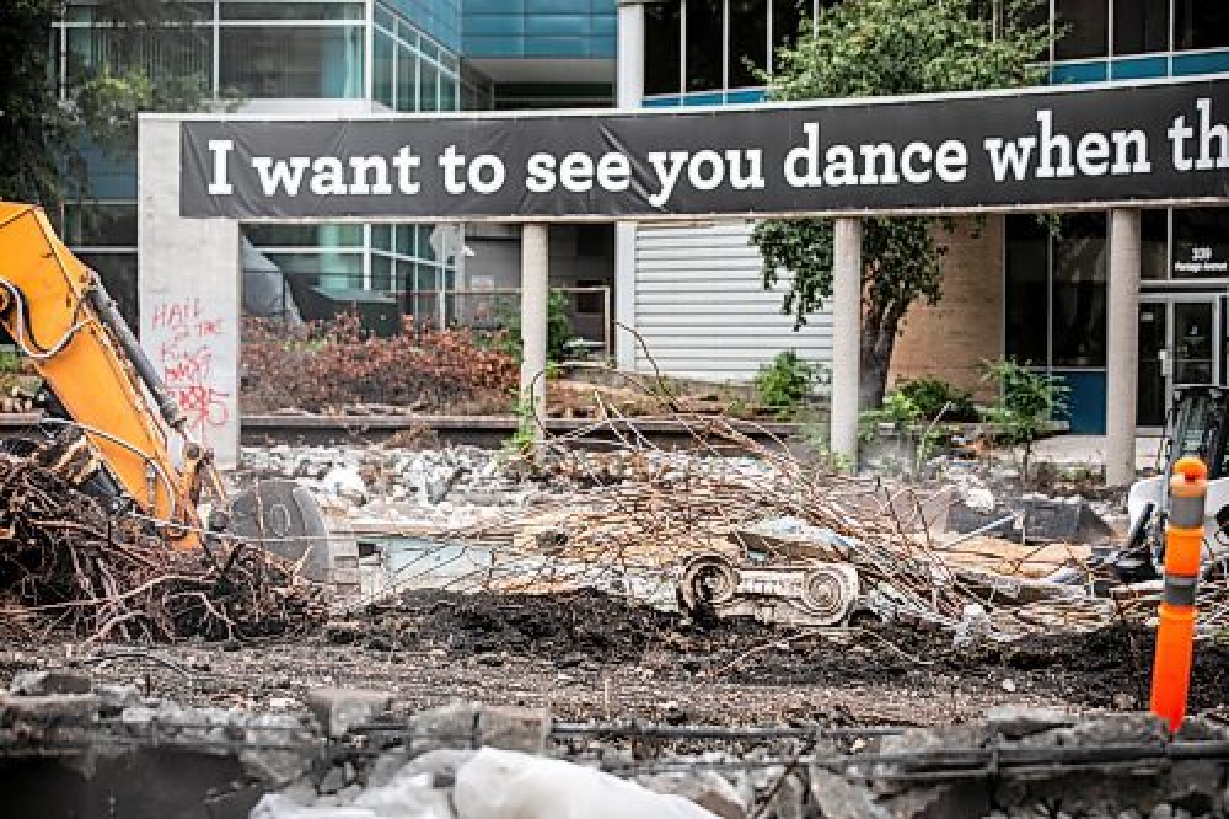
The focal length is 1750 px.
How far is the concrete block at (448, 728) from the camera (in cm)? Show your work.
Edge pixels: (408, 725), (476, 723)
Real size: about 21.8 cm
Apparent size = sqrt((476 - 408)^2 + (725 - 723)^2) = 68 px
Depth = focal length * real size / apparent size = 1750 * 21.8 / 68 = 561.0 cm
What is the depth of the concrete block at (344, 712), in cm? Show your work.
Edge pixels: (307, 700), (392, 700)
Real size: about 28.0 cm
Apparent size = 392 - 307 = 85 px
Depth = focal length * real size / apparent size = 1750 * 28.0 / 85 = 576.5 cm
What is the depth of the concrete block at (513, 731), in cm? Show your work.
Edge pixels: (476, 725), (550, 731)
Real size: about 23.9 cm
Apparent size = sqrt((550 - 476)^2 + (731 - 725)^2) = 74 px
Depth = focal length * real size / apparent size = 1750 * 23.9 / 74 = 565.2 cm
